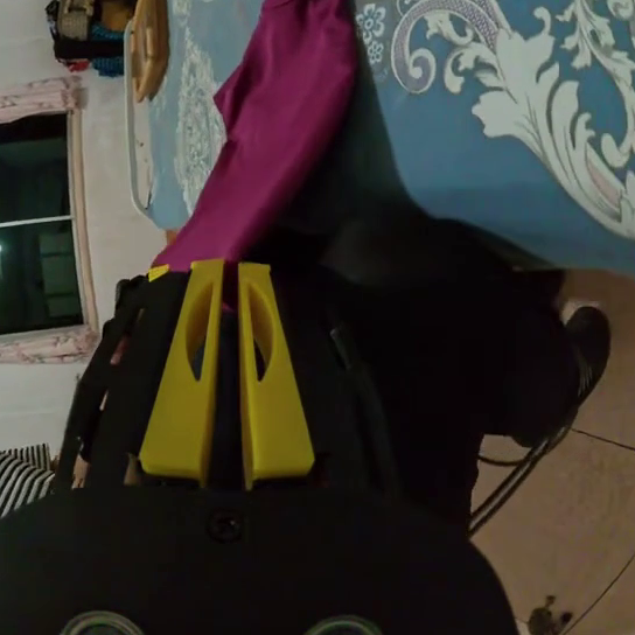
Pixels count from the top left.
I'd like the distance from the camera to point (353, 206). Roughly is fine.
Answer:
14 in
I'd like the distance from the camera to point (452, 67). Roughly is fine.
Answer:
8 in
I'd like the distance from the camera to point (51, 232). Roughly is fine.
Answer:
121 in
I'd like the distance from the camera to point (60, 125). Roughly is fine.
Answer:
108 in
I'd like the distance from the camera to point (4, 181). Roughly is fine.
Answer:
100 in
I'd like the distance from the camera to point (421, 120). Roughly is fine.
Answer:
10 in
